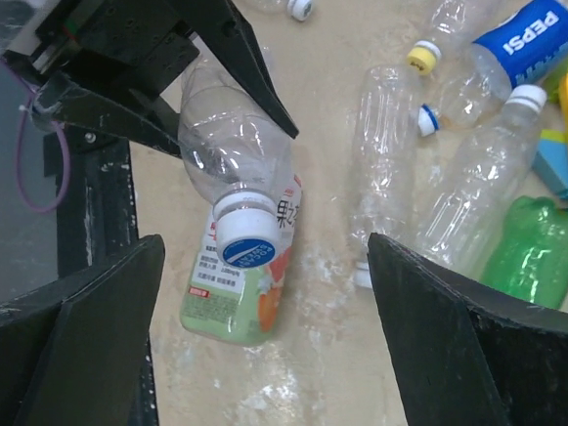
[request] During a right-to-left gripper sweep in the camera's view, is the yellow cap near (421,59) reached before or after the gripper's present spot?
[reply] before
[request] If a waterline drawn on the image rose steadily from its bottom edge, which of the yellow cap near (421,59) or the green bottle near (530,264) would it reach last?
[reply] the yellow cap
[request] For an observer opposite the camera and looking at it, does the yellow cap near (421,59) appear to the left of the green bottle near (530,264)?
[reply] no
